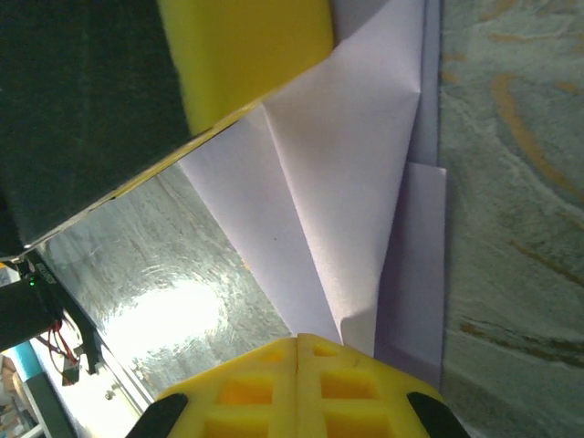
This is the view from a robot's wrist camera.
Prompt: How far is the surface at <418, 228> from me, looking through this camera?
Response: 7.7 centimetres.

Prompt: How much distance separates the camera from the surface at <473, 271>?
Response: 7.2 centimetres.

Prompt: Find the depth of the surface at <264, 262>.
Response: 11.8 centimetres.

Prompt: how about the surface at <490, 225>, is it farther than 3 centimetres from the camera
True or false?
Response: True.

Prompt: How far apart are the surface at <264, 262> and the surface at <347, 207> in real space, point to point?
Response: 4.3 centimetres.

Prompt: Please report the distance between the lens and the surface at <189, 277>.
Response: 15.9 centimetres.

